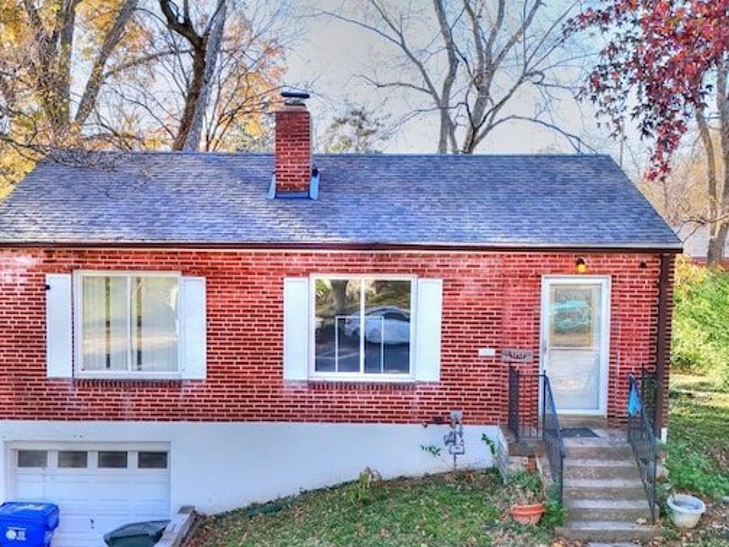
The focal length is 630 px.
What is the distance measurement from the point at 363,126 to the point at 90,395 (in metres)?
16.5

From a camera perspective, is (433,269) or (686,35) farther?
(433,269)

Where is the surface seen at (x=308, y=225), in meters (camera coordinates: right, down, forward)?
(-0.79, -0.68, 8.84)

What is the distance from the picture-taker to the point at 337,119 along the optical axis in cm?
2262

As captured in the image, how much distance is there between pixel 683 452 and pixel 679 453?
0.27 meters

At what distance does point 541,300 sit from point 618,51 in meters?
3.28

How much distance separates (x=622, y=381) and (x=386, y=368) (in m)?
3.20

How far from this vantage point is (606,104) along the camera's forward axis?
6873 millimetres

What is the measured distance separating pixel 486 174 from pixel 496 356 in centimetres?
351

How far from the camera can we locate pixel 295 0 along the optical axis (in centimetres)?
2230

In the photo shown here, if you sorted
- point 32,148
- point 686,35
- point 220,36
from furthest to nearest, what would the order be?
point 220,36
point 32,148
point 686,35

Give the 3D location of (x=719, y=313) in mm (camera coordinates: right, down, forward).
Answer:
(8027, 913, 14447)

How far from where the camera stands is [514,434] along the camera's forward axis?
821 cm

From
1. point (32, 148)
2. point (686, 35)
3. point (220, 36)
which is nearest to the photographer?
point (686, 35)

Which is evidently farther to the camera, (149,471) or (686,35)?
(149,471)

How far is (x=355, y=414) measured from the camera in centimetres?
857

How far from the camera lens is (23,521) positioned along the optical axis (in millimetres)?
7881

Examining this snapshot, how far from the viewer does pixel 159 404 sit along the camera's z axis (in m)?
8.53

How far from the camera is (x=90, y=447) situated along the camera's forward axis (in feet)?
28.3

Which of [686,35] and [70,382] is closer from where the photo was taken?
[686,35]

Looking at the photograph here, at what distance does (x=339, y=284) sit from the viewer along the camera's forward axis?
28.3 ft

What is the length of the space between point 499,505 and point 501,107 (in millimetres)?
17887

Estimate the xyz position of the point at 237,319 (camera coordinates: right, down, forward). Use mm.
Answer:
(-1742, 629, 8553)
